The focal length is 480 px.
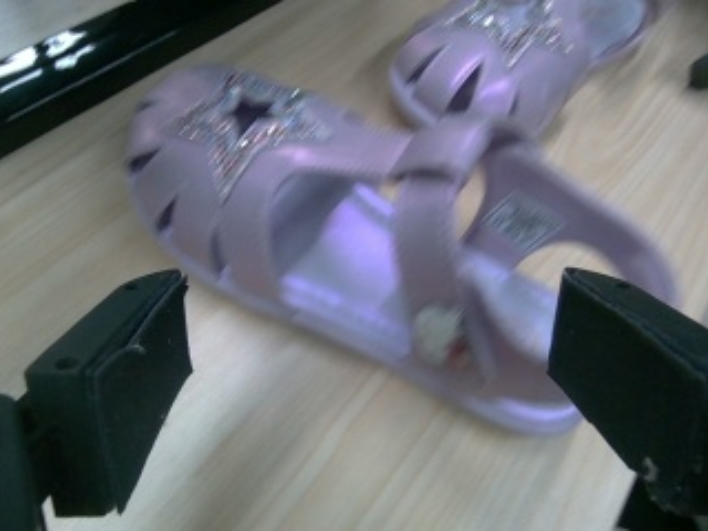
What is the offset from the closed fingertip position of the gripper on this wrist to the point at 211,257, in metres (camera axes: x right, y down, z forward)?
(-0.045, -0.010, 0.029)

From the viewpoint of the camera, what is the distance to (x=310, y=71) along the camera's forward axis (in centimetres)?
21.8

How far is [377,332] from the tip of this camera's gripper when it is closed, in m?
0.038

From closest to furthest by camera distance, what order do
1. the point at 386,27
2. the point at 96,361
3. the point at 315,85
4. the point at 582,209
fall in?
1. the point at 96,361
2. the point at 582,209
3. the point at 315,85
4. the point at 386,27

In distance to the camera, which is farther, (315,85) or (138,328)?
(315,85)

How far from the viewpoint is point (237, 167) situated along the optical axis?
0.131m

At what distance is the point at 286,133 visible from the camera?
5.19 inches

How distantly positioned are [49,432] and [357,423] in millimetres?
104

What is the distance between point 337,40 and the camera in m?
0.231

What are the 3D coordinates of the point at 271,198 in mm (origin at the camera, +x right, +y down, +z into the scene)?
(-23, -18, 129)

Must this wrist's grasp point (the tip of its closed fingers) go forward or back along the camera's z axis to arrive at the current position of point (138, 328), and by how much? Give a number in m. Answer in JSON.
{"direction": "back", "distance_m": 0.040}

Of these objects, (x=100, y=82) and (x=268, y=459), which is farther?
(x=100, y=82)

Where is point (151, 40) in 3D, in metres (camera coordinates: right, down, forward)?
(-0.084, -0.093, 0.193)

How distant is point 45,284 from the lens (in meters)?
0.151

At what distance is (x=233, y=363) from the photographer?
152 millimetres

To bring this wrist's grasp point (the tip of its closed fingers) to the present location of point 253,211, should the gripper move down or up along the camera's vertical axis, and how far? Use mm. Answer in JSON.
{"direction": "up", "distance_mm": 22}

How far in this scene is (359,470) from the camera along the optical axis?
0.479 feet

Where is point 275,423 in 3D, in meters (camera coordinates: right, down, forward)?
(-0.025, 0.049, 0.147)

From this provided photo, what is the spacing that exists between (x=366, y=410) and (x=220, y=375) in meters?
0.048

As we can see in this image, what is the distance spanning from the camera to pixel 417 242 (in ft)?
0.377

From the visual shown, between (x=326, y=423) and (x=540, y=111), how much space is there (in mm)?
145

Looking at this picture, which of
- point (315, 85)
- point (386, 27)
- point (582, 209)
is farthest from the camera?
point (386, 27)

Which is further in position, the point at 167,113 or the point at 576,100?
the point at 576,100

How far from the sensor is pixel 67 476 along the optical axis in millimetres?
61

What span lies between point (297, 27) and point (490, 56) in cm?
9.8

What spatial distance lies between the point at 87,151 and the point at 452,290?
0.147m
